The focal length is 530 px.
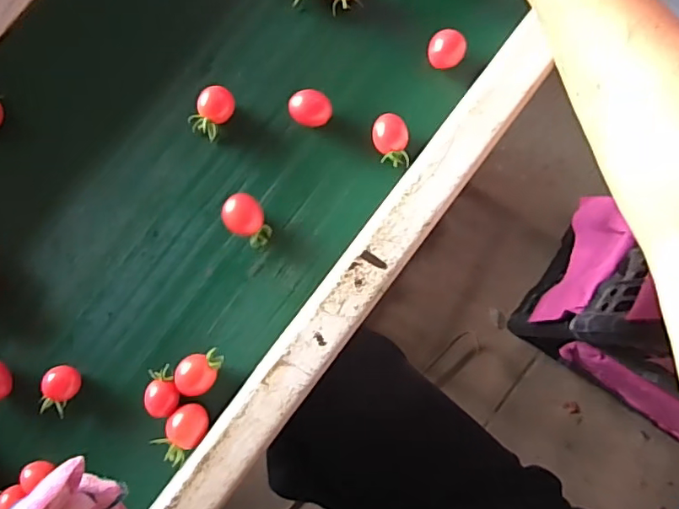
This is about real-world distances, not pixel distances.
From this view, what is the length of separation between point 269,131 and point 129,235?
129mm

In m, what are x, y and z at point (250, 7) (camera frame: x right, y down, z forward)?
(-0.070, -0.193, 0.405)

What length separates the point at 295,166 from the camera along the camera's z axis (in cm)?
39.1

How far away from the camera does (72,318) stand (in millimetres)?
367

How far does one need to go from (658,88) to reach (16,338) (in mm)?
436

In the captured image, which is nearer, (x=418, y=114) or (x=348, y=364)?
(x=418, y=114)

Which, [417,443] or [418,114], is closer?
[418,114]

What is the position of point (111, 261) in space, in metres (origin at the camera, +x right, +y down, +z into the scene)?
(-0.168, 0.005, 0.375)

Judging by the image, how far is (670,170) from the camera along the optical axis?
0.308 m

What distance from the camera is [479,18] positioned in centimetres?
41.9

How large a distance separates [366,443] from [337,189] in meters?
0.246

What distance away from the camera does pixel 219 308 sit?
0.380 m

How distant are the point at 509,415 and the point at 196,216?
73.4 cm

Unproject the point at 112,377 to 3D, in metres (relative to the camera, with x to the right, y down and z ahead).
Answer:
(-0.165, 0.090, 0.370)

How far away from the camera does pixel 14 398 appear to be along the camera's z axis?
359mm

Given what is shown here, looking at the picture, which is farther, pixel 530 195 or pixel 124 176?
pixel 530 195

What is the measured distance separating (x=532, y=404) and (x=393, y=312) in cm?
29.3

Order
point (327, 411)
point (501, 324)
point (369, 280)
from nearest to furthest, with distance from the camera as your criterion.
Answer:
point (369, 280), point (327, 411), point (501, 324)

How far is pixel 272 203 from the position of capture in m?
0.389

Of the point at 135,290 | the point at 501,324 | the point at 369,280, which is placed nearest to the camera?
the point at 369,280

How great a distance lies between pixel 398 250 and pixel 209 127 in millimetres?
166

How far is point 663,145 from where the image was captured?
30.6cm

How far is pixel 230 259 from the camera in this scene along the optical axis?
382mm
